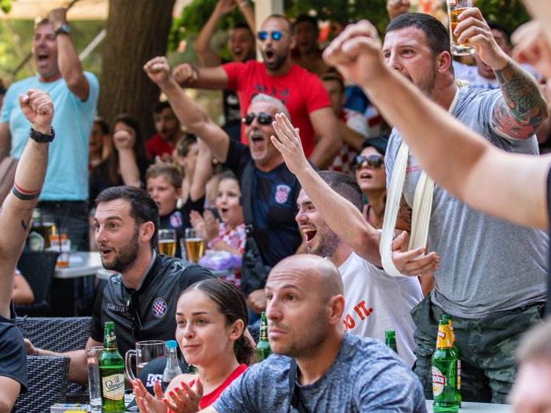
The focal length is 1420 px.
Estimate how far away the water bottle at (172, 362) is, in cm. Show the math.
Endpoints: (171, 339), (166, 389)
Physical span ≈ 19.7 cm
Span in pixels = √((171 - 166)² + (389 - 339)²) = 50 px
Distance from the camera = focal length × physical span / span in pixels = 1420 × 19.7 / 50 = 559.5 cm
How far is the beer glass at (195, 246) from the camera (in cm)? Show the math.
Endpoints: (192, 229), (195, 263)
Physical span ≈ 19.7 cm
Span in pixels = √((195 - 192)² + (263 - 229)²) = 34 px
Distance from the camera = focal length × physical span / span in pixels = 1420 × 19.7 / 34 = 822.8 cm
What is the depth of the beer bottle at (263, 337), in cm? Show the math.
Endpoints: (263, 312), (263, 360)
Physical span ≈ 19.1 cm
Span in pixels = 360 - 312 = 48 px
Distance from the camera = focal length × physical span / span in pixels = 1420 × 19.1 / 48 = 565.0 cm
